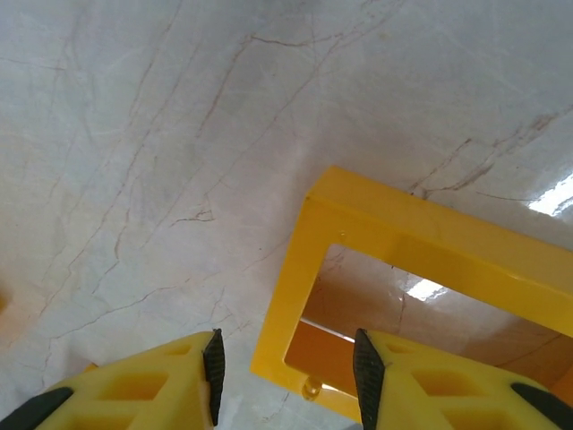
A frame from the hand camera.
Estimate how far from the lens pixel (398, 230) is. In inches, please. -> 3.2
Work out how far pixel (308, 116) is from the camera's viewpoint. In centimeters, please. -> 10.8
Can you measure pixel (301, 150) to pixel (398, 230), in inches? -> 1.8
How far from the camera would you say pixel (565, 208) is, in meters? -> 0.095
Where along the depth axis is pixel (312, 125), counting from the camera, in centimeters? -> 10.9
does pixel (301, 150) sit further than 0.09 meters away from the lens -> yep
